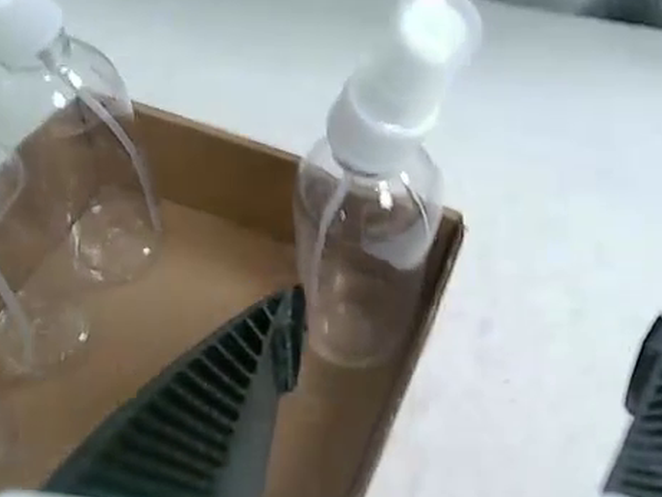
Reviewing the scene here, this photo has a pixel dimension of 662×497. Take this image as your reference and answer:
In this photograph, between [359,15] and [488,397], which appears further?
[359,15]

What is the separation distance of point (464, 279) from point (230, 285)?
0.107m

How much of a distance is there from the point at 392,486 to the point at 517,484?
0.151 feet

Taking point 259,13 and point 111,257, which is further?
point 259,13

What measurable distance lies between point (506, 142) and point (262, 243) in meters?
0.139

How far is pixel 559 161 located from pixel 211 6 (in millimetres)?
235

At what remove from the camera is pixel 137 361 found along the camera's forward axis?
278mm

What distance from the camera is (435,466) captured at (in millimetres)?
244

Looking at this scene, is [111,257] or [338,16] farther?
[338,16]

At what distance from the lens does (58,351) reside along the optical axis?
279 millimetres

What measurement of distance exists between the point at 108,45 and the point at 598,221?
291 millimetres

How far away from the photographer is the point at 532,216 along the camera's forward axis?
12.15 inches

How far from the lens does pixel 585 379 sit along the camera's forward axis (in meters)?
0.261

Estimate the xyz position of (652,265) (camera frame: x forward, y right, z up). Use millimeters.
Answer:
(292, 147, -8)

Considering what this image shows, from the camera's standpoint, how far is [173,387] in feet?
0.344

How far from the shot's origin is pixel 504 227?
0.305 metres

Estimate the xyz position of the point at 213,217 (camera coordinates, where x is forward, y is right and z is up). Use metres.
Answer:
(0.319, -0.058, 0.015)

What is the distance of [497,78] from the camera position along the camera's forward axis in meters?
0.368

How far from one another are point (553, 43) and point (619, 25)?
1.92 inches

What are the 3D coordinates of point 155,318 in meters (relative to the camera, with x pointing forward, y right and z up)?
(0.289, -0.077, -0.031)

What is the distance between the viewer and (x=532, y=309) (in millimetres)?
280
